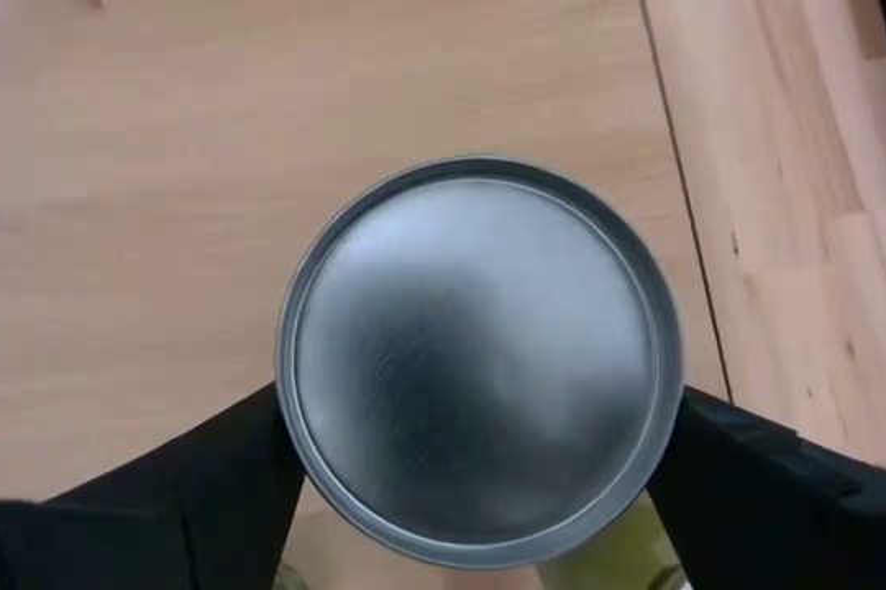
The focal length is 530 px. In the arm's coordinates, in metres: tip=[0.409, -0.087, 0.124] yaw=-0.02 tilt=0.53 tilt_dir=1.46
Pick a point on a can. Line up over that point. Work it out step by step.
Can: at (476, 361)
Where the gripper would land: (477, 388)
Gap right in the image ≈ -0.003 m
Gap up in the image ≈ 0.005 m
Image right, in the arm's axes = (cos(yaw), sin(yaw)) = (cos(-0.02), sin(-0.02)) = (1.000, -0.020)
Image up, in the arm's axes = (-sin(yaw), cos(yaw)) = (0.020, 1.000)
Move = gap right × image right + gap up × image up = -0.003 × (1.000, -0.020) + 0.005 × (0.020, 1.000) = (-0.003, 0.005) m
New position = tip + move = (0.409, -0.087) + (-0.003, 0.005) = (0.406, -0.082) m
Length of the move = √((-0.003)² + 0.005²) = 0.006 m
Already lined up (within 0.02 m)? 0.006 < 0.02, so yes
